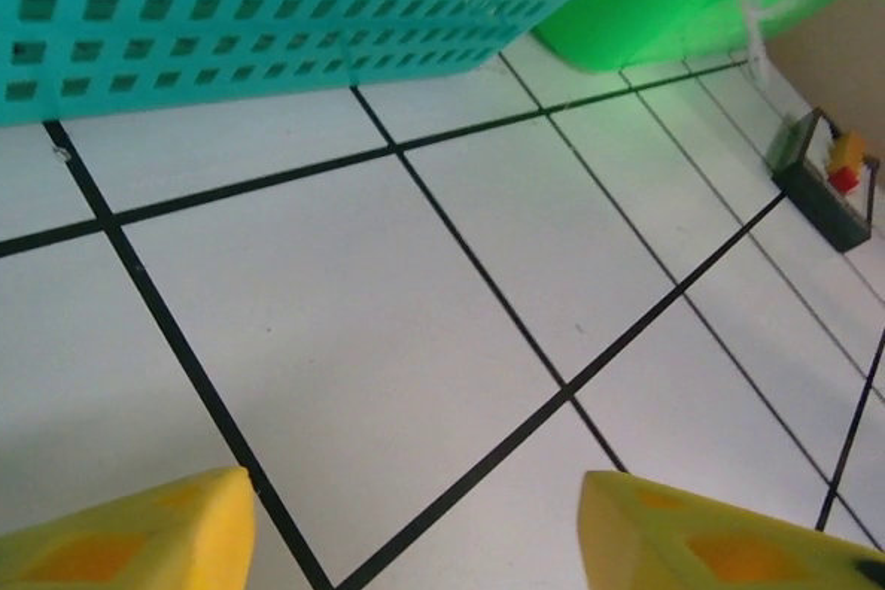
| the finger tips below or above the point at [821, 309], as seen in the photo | Below. |
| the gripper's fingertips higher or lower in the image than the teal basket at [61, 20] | Lower. |
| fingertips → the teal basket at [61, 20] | 11 cm. |
